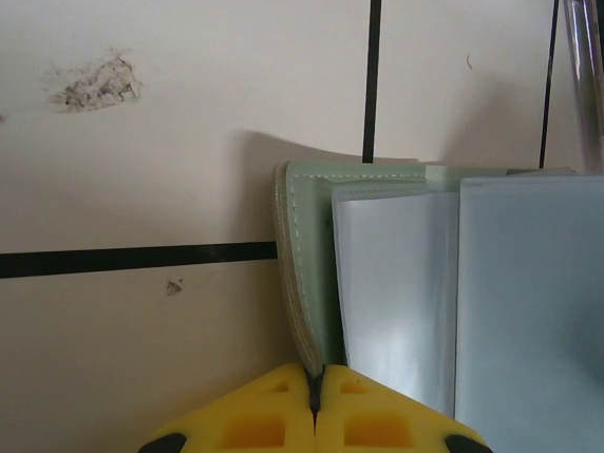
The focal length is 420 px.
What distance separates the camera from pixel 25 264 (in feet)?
0.223

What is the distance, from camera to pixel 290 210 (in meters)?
0.085

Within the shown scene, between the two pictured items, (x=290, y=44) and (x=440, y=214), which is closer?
(x=290, y=44)

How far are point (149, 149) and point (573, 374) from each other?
116 mm

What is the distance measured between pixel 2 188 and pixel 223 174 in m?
0.038

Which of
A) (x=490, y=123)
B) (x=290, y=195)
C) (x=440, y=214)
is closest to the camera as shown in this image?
(x=290, y=195)

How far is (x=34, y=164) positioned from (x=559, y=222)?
0.115 m

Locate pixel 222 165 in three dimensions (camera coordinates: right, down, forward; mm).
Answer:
(-16, -13, 86)

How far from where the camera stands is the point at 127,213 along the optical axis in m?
0.076

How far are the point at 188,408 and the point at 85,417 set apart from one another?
0.065 ft

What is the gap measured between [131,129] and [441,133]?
3.60 inches

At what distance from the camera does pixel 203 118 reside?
83mm

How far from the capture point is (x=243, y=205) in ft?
0.296

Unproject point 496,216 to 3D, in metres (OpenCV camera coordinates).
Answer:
(0.054, -0.003, 0.115)

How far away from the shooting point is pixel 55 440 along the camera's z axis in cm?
7.2

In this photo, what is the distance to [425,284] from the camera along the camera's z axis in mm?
112

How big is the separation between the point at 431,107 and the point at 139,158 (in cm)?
8.6

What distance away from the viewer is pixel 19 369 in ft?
0.224

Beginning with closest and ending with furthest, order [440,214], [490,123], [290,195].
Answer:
[290,195] < [440,214] < [490,123]

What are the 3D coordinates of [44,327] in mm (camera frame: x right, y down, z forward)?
(-43, 17, 70)

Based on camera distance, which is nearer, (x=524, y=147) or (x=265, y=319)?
(x=265, y=319)

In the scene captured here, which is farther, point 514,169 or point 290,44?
point 514,169

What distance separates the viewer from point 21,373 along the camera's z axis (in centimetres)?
6.9
